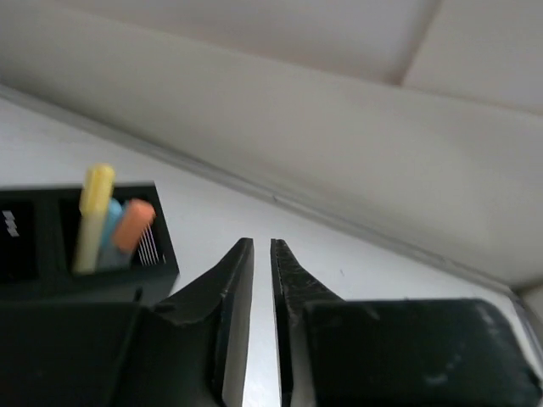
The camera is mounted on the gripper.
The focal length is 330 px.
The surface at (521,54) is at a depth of 40 cm.
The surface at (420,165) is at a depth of 54 cm.
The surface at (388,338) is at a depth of 3 cm.
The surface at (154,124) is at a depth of 55 cm.
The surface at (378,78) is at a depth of 45 cm.
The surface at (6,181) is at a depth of 41 cm.
